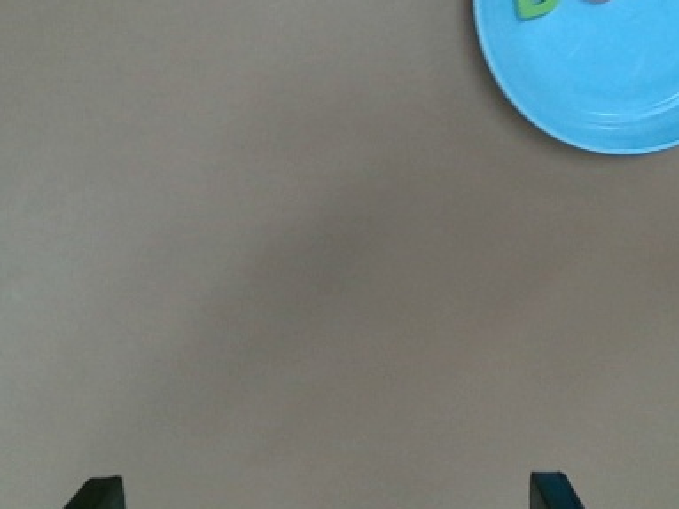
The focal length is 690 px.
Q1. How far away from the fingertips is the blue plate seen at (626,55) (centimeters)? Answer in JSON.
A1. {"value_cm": 35.0}

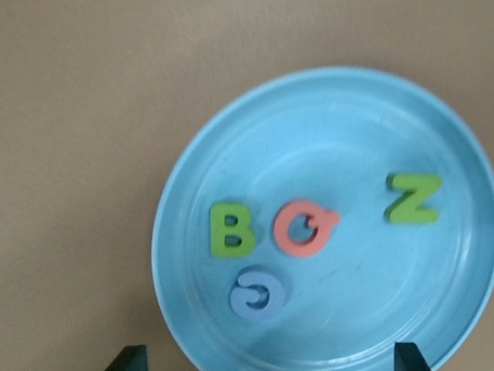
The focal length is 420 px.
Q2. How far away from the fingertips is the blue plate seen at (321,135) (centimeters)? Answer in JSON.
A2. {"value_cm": 12.2}

